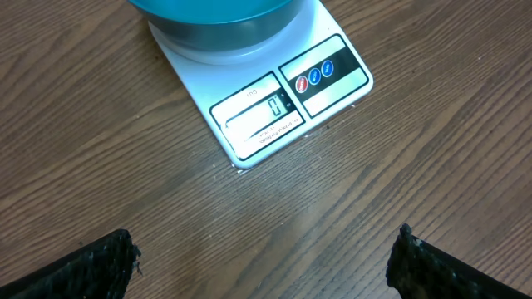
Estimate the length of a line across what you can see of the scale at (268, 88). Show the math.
Real size ≈ 15.0 cm
Edges: (194, 100), (330, 15)
Apparent size = sqrt((330 - 194)^2 + (100 - 15)^2) = 160 px
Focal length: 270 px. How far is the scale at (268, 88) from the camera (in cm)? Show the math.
Depth = focal length * real size / apparent size = 270 * 15.0 / 160 = 25.3 cm
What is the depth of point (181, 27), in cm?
17.2
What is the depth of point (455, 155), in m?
0.251
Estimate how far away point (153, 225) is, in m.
0.235
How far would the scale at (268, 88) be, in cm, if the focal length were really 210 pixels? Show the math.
Depth = focal length * real size / apparent size = 210 * 15.0 / 160 = 19.7 cm
